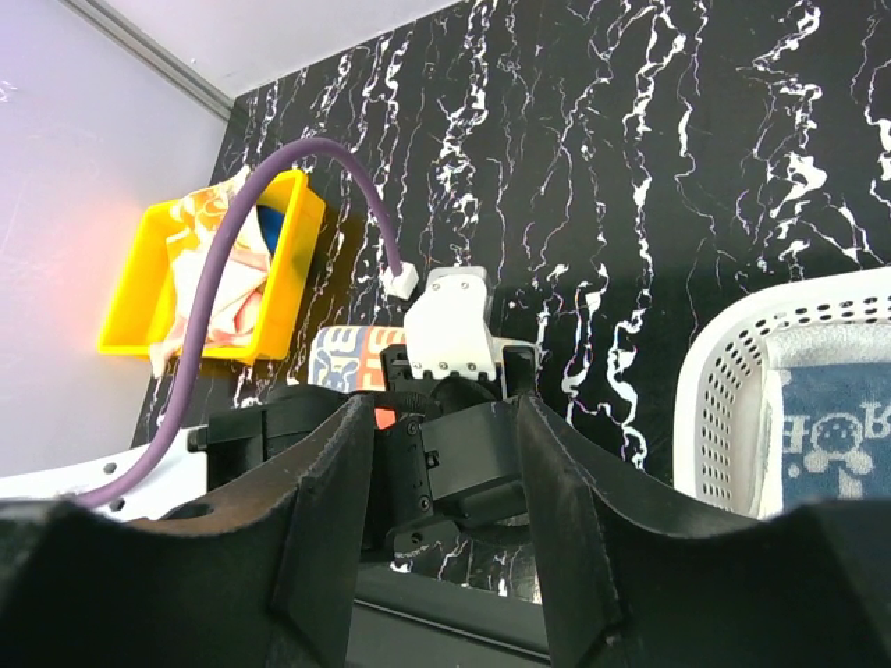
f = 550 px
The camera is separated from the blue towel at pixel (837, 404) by 31 cm.
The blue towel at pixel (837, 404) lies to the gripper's right.
